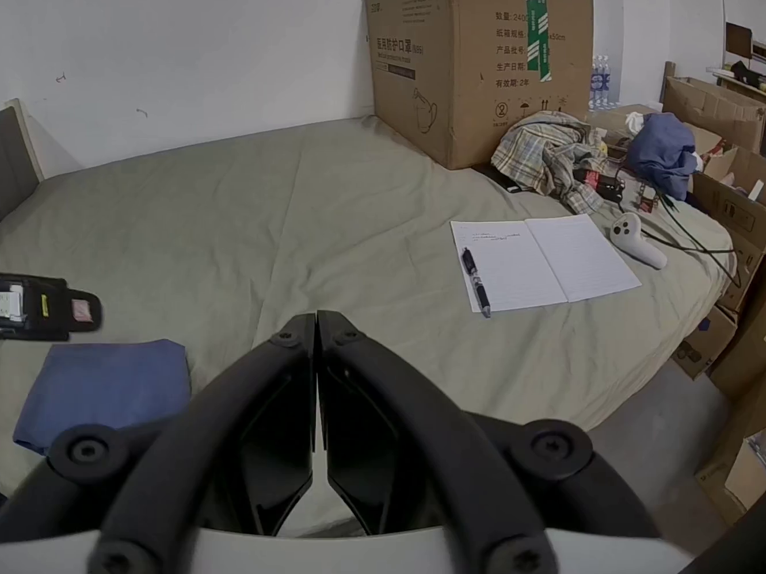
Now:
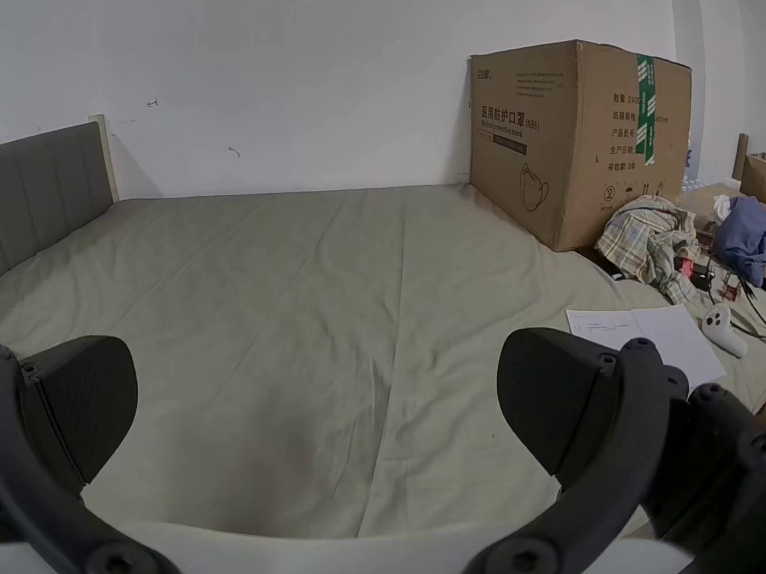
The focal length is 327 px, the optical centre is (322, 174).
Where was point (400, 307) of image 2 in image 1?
[283, 231]
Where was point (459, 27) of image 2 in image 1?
out of view
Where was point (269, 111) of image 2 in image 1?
[170, 68]
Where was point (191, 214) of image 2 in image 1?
[107, 179]
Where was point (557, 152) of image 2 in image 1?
[440, 72]
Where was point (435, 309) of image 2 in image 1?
[315, 230]
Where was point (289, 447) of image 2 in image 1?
[172, 363]
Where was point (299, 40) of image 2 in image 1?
out of view
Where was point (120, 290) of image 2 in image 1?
[43, 256]
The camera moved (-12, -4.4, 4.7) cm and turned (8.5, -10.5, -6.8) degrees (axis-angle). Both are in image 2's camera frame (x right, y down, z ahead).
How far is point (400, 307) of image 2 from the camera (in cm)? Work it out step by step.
Same point in image 1: (283, 231)
Lens distortion: too large to triangulate
Estimated depth ≈ 54.0 cm
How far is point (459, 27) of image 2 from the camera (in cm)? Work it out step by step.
Same point in image 1: out of view, so can't triangulate
Estimated depth ≈ 107.2 cm
